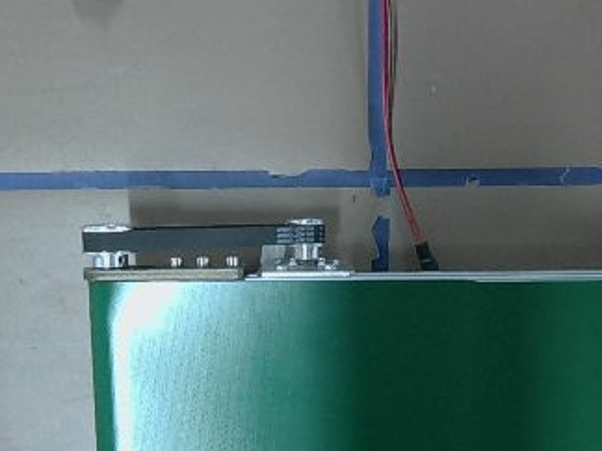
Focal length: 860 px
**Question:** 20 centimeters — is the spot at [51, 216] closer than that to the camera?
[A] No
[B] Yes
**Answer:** A

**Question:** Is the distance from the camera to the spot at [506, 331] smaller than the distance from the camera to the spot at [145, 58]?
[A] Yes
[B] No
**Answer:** A

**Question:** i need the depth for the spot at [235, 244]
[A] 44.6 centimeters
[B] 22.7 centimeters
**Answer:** A

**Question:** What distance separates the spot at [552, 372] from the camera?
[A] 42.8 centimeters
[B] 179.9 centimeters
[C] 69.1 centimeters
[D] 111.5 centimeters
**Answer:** A

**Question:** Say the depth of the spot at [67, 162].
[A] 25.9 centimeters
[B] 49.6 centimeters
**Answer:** B

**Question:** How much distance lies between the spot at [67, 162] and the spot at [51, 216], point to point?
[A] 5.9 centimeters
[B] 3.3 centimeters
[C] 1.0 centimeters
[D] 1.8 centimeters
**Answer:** B

